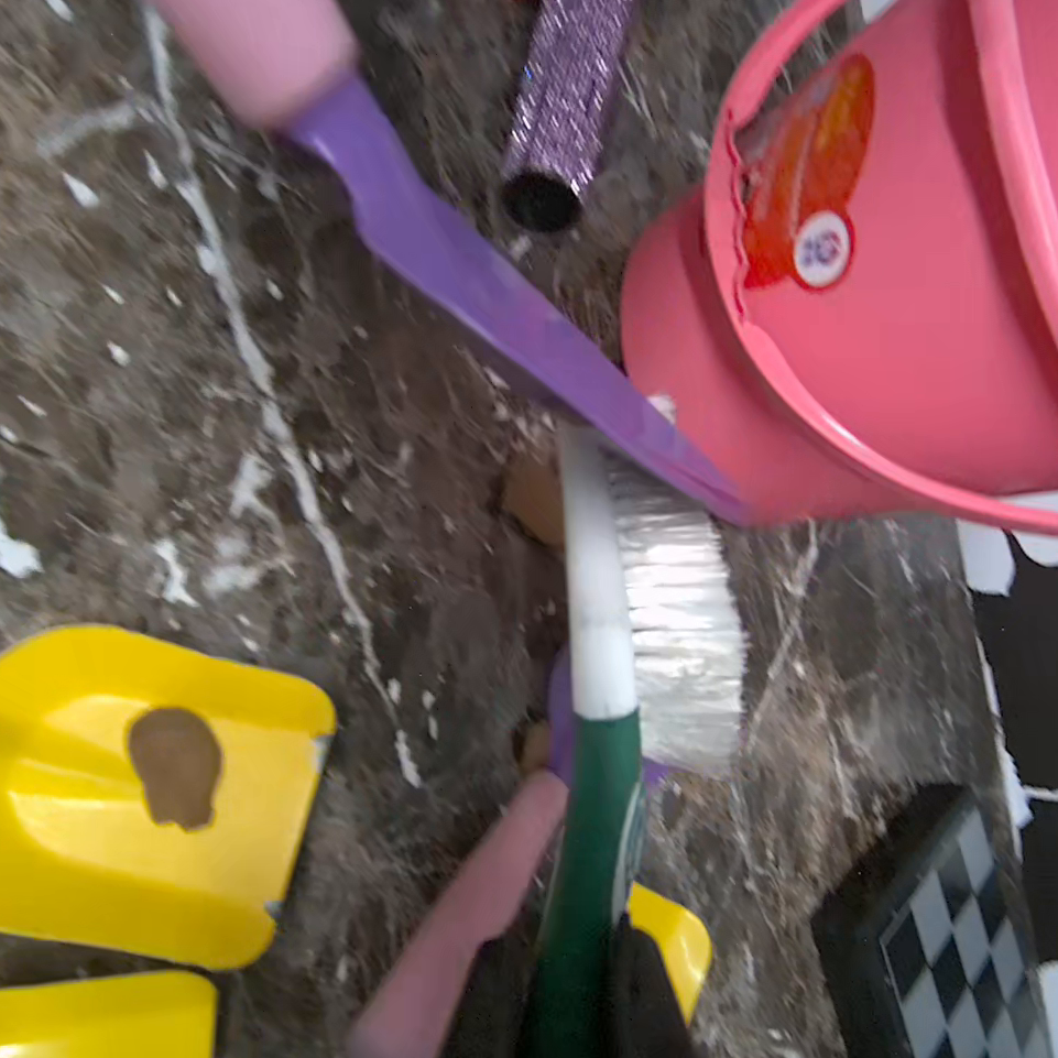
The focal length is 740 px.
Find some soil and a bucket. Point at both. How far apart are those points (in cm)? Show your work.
Soil: at (174, 765), depth ≈ 19.5 cm
Bucket: at (912, 325), depth ≈ 23.5 cm
Difference in the image plane ≈ 24.5 cm
Depth difference = 23.5 - 19.5 = 4.0 cm
Straight-line distance = sqrt(difference in the image plane^2 + depth difference^2) = sqrt(24.5^2 + 4.0^2) = 24.8 cm
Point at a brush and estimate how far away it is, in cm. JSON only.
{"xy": [680, 622], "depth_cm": 12.1}
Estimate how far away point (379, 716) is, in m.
0.247
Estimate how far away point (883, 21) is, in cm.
25.0
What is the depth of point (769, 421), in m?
0.295
